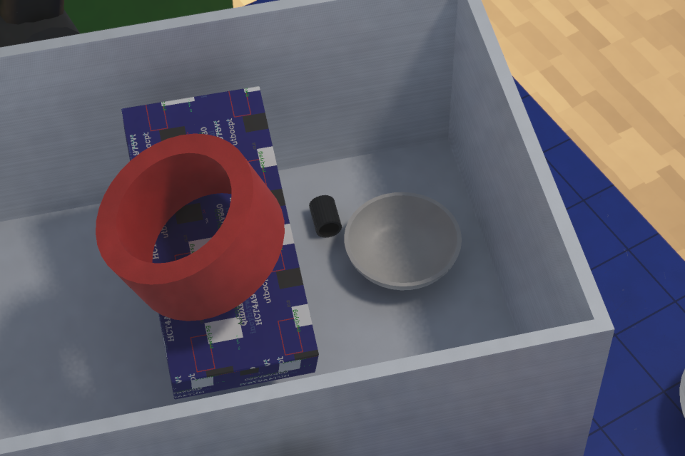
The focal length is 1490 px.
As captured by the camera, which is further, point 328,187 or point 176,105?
point 328,187

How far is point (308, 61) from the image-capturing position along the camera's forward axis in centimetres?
103.7

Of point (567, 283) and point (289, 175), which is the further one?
point (289, 175)

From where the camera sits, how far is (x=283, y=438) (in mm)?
850

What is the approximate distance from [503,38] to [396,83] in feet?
3.921

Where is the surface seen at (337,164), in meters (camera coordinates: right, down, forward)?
(-0.004, -0.048, 1.127)

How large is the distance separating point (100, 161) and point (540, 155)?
1.094 feet

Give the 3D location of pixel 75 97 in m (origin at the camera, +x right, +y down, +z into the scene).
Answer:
(-0.181, -0.089, 1.012)

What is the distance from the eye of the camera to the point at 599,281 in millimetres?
1063

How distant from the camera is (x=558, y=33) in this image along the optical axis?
2245mm

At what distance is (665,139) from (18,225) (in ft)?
4.080

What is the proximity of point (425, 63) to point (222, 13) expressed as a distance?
0.526 feet

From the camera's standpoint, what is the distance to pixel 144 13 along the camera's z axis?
168.6cm

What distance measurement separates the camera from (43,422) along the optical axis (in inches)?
39.20

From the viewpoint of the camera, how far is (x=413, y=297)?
105.3 centimetres

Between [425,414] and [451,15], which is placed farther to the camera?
[451,15]

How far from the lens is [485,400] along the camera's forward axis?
86.8 centimetres
